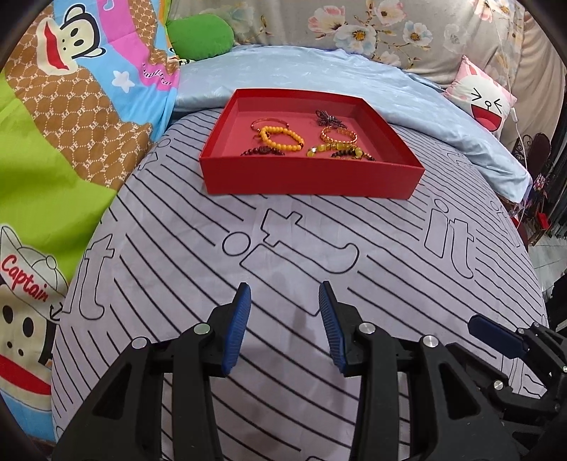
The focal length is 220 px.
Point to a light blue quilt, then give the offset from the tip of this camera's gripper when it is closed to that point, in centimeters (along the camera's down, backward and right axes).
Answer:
[407,92], offset (-50.5, -41.2, 42.3)

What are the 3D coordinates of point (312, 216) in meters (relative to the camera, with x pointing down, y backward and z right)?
(-0.014, -0.213, 0.028)

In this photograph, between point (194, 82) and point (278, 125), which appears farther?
point (194, 82)

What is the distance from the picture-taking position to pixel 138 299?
0.486 ft

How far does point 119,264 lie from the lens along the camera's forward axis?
0.164 meters

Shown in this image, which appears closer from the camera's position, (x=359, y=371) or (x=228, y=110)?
(x=359, y=371)

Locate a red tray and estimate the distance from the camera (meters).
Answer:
(308, 177), 0.210 meters

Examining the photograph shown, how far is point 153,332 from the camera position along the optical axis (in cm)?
13.5

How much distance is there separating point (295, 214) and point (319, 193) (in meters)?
0.038

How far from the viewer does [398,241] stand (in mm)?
199

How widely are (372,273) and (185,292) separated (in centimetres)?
15.9

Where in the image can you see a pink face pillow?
(482, 95)

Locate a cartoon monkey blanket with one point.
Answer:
[71, 124]

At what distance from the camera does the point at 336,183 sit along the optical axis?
0.712 feet

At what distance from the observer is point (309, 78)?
1.446 feet

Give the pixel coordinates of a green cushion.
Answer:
(200, 35)

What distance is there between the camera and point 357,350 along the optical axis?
67mm

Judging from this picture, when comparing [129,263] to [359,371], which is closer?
[359,371]

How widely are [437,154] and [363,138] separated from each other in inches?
6.72

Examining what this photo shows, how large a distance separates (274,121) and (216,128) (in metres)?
0.144

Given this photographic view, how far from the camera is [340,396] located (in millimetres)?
117

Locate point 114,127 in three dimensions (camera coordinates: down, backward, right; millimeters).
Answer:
(-181, -266, -296)
